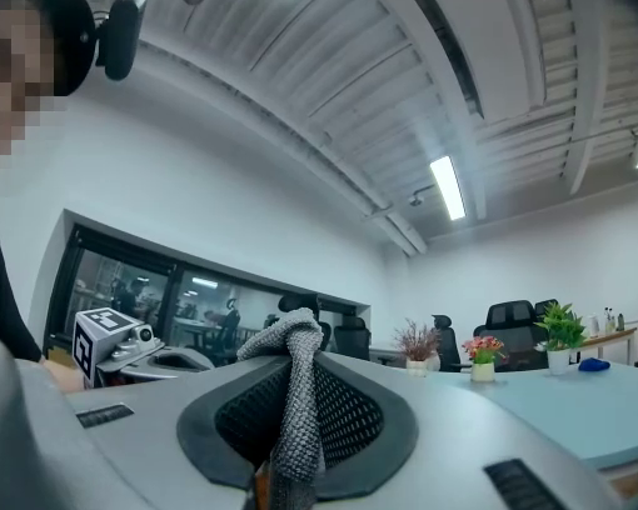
shallower of point 135,310 and point 193,336 ... point 135,310
shallower of point 194,273 and point 275,256 ... point 194,273
point 289,86 depth estimate (feet) ... 5.4
